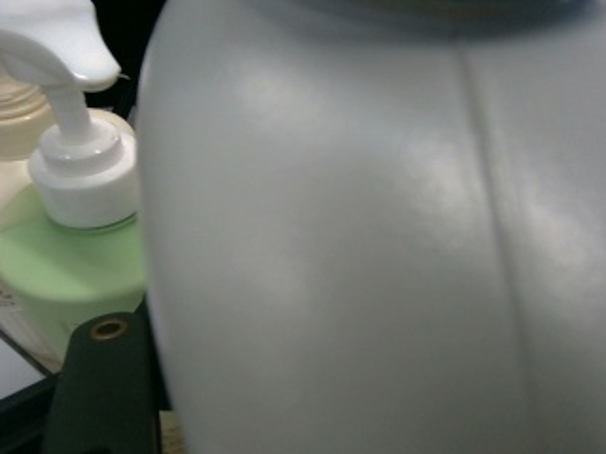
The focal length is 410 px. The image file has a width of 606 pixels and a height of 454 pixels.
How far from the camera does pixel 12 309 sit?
199 mm

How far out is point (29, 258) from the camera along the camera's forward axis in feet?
0.47

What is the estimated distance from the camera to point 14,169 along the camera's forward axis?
17.2 cm

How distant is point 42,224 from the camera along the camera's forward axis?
0.493 ft
